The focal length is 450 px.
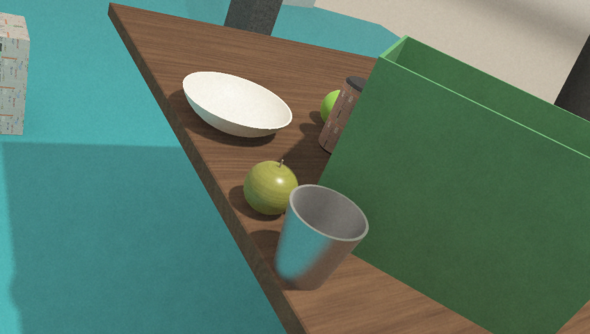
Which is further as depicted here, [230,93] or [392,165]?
[230,93]

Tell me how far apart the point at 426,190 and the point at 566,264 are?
0.505 feet

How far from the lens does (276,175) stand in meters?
0.505

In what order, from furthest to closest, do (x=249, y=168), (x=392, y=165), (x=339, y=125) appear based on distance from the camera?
1. (x=339, y=125)
2. (x=249, y=168)
3. (x=392, y=165)

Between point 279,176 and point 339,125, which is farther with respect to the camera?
point 339,125

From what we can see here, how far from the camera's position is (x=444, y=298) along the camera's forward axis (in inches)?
20.14

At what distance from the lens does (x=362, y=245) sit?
0.524m

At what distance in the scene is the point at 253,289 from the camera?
1.388 m

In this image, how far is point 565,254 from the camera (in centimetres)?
44.6

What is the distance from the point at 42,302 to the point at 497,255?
1.069m

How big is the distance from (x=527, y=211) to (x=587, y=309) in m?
0.297

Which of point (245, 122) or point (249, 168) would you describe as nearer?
point (249, 168)

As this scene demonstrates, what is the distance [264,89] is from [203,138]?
170 mm

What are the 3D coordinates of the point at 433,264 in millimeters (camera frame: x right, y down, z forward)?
(155, 109, 501)

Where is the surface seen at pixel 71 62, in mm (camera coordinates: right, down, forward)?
(-1081, -506, 2171)

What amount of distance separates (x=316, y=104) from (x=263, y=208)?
17.09 inches

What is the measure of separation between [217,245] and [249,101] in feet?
2.774

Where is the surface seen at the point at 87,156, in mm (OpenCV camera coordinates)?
(-752, -39, 1626)

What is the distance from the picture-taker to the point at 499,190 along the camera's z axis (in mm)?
446

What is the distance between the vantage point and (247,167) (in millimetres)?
608

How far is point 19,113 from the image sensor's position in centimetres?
153.6

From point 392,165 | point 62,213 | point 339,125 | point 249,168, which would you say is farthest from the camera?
point 62,213

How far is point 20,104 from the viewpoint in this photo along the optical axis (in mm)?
1521
